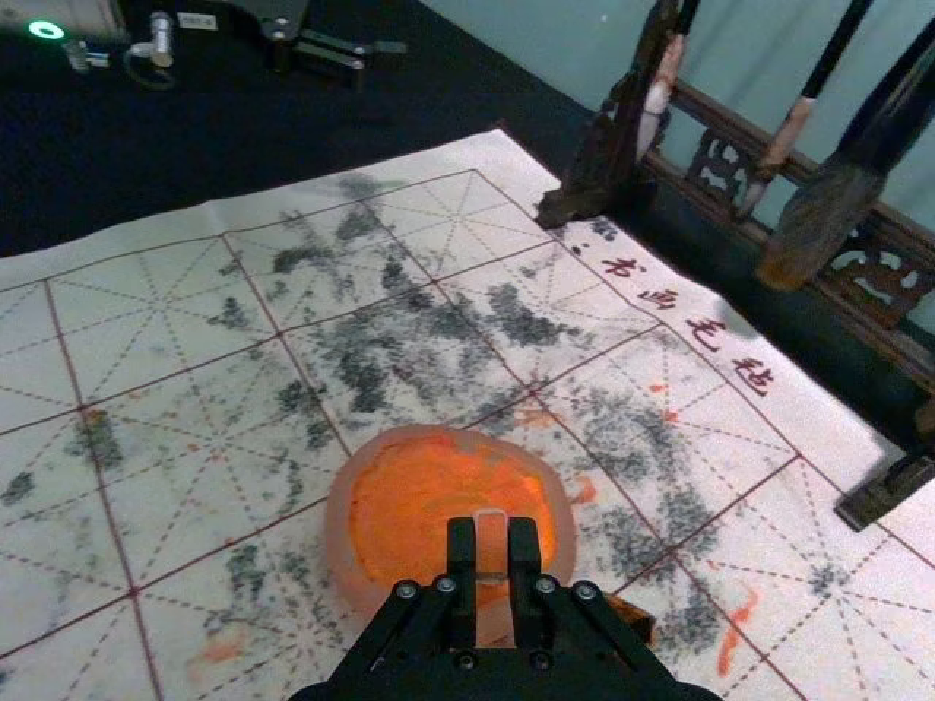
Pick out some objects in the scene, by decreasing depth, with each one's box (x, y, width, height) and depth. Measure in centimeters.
- calligraphy brush: [636, 0, 64, 161], 32.9 cm
- white calligraphy felt mat: [0, 131, 935, 570], 28.0 cm
- calligraphy brush: [733, 0, 139, 221], 27.5 cm
- dark wooden brush rack: [538, 60, 397, 470], 26.3 cm
- calligraphy brush: [757, 19, 178, 270], 24.2 cm
- orange paint dish: [326, 426, 248, 218], 23.5 cm

